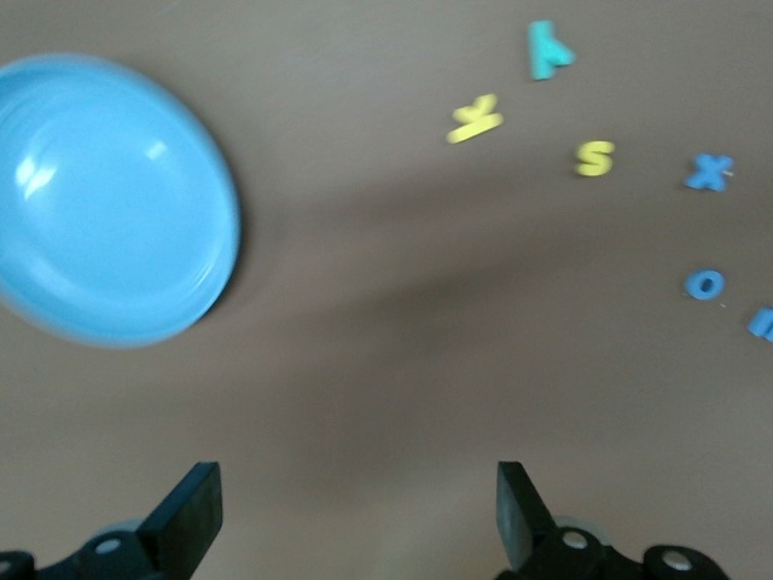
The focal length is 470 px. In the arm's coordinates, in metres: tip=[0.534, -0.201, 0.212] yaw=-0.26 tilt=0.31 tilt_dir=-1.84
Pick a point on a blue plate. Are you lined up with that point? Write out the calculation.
Blue plate: at (118, 208)
Going straight down, the gripper lands at: (376, 265)
Error right in the picture: about -0.189 m
Error up in the picture: about 0.051 m
Picture right, in the arm's axes = (cos(yaw), sin(yaw)) = (cos(-0.26), sin(-0.26)) = (0.966, -0.257)
Picture up, in the arm's axes = (-sin(yaw), cos(yaw)) = (0.257, 0.966)
Move = error right * picture right + error up * picture up = -0.189 * (0.966, -0.257) + 0.051 * (0.257, 0.966) = (-0.169, 0.098) m
Target = tip + move = (0.534, -0.201) + (-0.169, 0.098) = (0.365, -0.103) m
Distance to move = sqrt((-0.169)^2 + 0.098^2) = 0.195 m
Lined up (within 0.02 m)? 0.195 >= 0.02, so no
